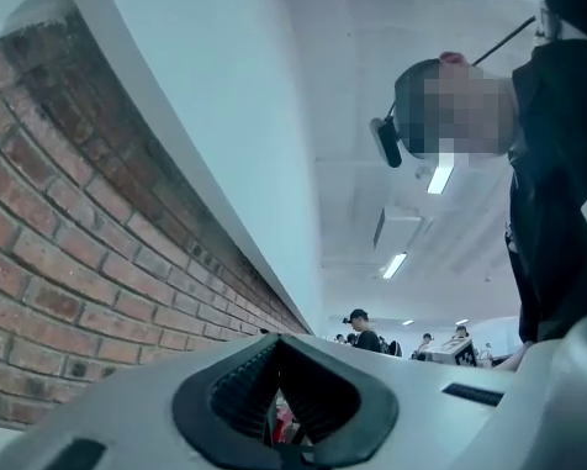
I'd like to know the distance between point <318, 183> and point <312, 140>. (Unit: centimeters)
69.1 cm

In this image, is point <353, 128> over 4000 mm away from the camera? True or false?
false

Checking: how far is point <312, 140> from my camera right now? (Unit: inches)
80.1 in

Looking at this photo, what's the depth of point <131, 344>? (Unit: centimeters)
31.4 cm

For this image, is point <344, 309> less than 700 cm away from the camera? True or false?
true

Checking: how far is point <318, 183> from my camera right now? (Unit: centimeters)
261.0 cm

